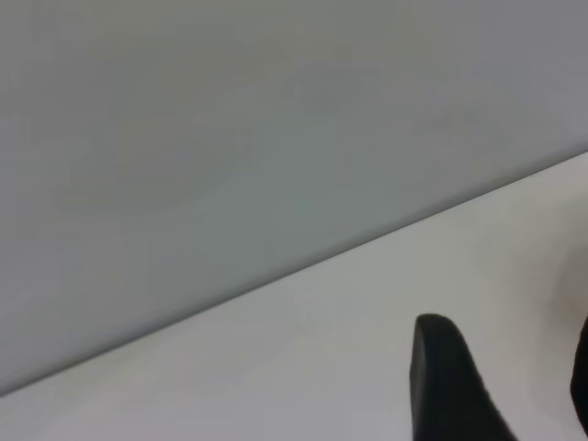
- The point at x=183, y=212 is how far from the camera, in centimeters?
- 49.9 centimetres
- Tell me the distance from the viewpoint to the point at x=160, y=52. (in centimeters)
- 38.0 centimetres
- The point at x=7, y=361 or the point at x=567, y=102, farther from camera?
- the point at x=567, y=102
- Looking at this photo, would you say the point at x=125, y=325 is nearer to the camera than the point at x=36, y=214?
- no
- distance camera the point at x=559, y=319
(in centimeters)
- 55.4 centimetres
- Between the point at x=183, y=212 and the point at x=559, y=319, how far is it, in centimeters?
- 37.4 centimetres
